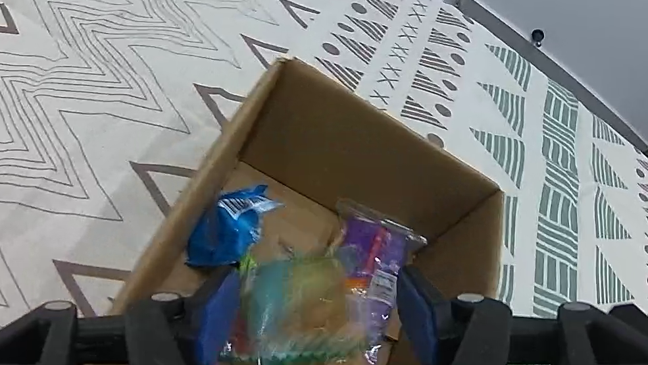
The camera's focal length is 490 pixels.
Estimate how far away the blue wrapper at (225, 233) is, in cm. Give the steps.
Real size ≈ 6.2 cm
Opposite edges: (195, 268), (266, 186)
Apparent size = √((266 − 195)² + (268 − 186)²) = 108 px
Depth = focal length × real size / apparent size = 490 × 6.2 / 108 = 28.1 cm
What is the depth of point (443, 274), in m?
0.284
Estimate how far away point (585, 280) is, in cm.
41.5
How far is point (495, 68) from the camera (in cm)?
55.2
